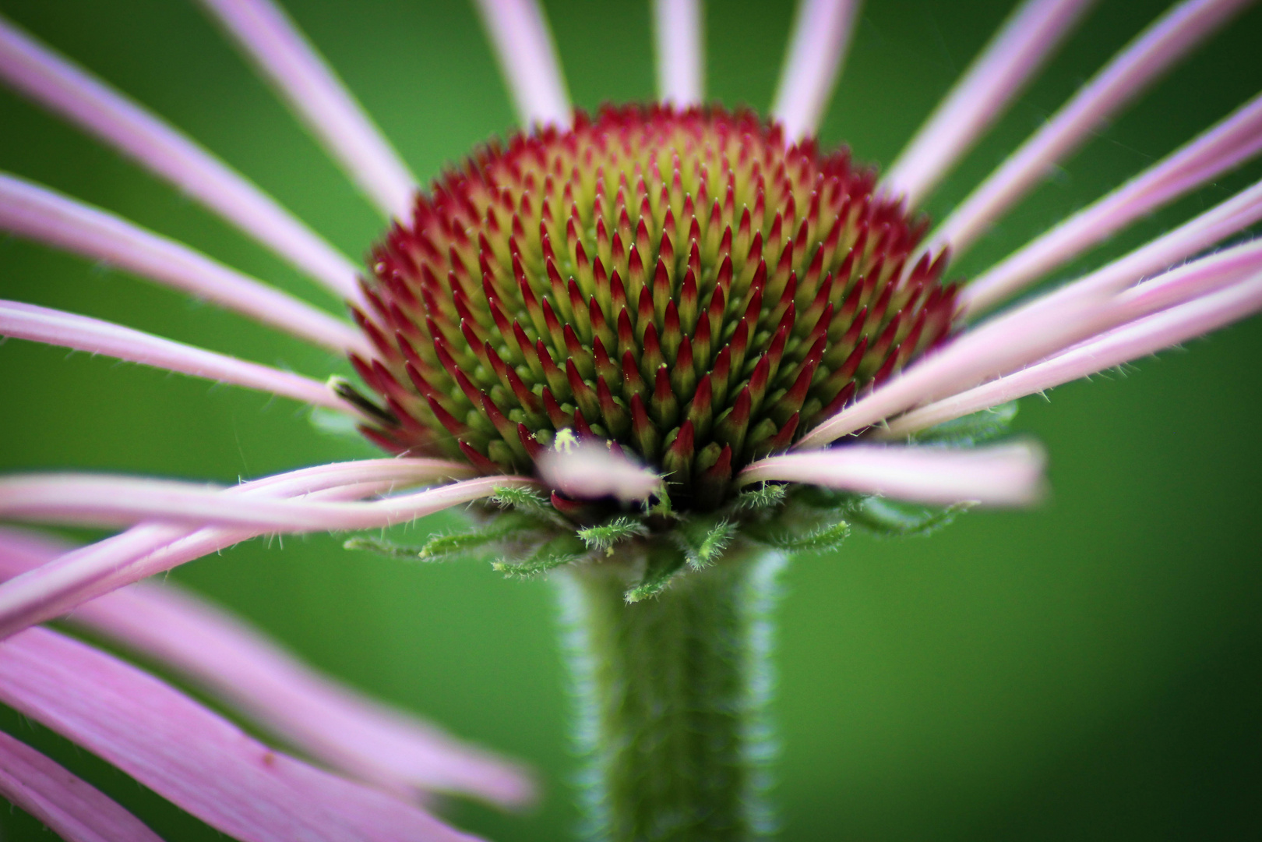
Operator: Depth of the narrow petal tip seen at (x=597, y=474) from the viewer, in mm? Tell me briefly.
Robot: About 44 mm from the camera.
Operator: what depth is the dome-shaped seed cone seen at (x=644, y=299) at
(Unit: mm) Tell me briefly.
Robot: Estimated at 59 mm.
Operator: What depth would a depth sensor at the camera report for the pink ray petal seen at (x=973, y=361), in mm? Tell me briefly.
Robot: I'd estimate 41 mm.
Operator: Distance from camera to point (x=857, y=328): does it exceed 100 mm?
Robot: no
